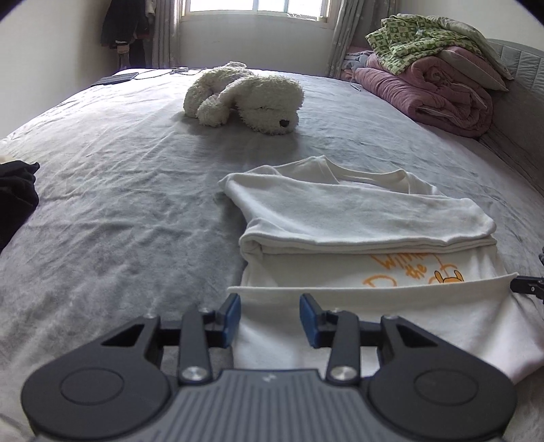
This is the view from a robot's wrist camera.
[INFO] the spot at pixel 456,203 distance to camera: 31 centimetres
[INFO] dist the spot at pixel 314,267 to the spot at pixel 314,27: 257 centimetres
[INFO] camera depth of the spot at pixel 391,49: 81 centimetres
